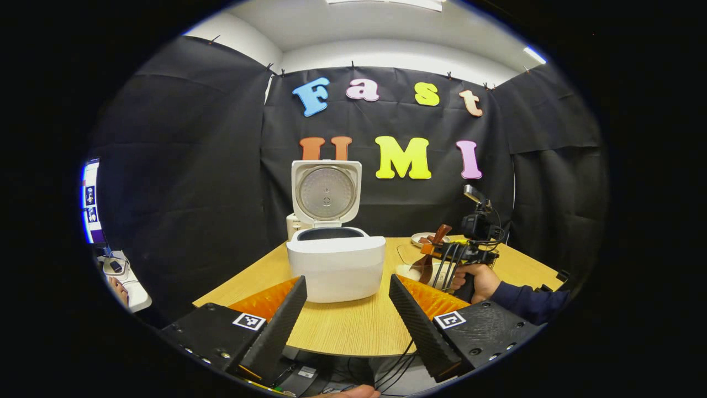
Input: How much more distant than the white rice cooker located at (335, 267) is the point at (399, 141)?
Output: 69.7 cm.
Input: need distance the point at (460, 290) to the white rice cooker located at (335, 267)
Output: 26.0 cm.
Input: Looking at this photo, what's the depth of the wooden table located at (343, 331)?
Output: 25.9 cm.
